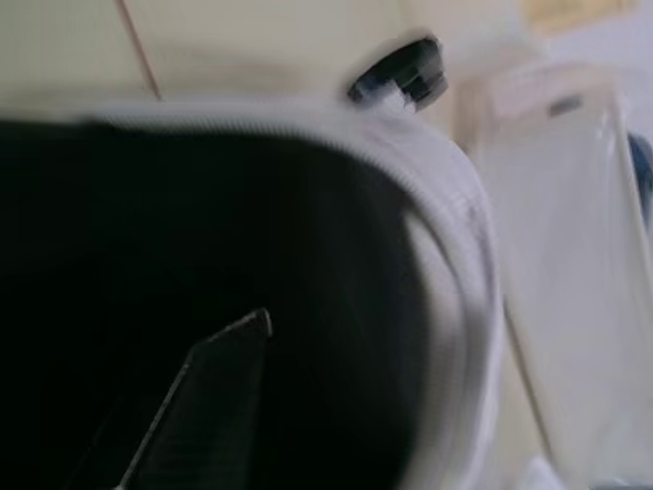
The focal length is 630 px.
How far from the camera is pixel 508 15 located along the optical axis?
316 mm

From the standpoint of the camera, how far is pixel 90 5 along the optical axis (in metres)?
0.144

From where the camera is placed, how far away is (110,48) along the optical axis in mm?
147

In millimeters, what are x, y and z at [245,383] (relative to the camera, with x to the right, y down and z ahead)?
(-12, 20, 91)

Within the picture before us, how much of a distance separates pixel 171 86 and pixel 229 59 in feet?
0.108

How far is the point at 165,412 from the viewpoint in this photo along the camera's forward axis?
2.67 inches

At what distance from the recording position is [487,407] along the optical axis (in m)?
0.107

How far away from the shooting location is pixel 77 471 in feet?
0.206

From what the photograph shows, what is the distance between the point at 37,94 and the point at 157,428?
3.25 inches

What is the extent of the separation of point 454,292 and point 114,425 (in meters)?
0.057

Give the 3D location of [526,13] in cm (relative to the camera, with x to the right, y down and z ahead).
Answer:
(10.7, -12.4, 33.0)

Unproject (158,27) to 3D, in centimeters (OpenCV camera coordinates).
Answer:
(-4.2, -5.5, 16.6)

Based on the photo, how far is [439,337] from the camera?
0.334ft

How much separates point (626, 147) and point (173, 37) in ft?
0.750

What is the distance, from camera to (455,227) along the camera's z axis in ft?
0.343

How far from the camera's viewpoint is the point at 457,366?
103 mm

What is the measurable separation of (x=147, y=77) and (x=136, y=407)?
108 millimetres
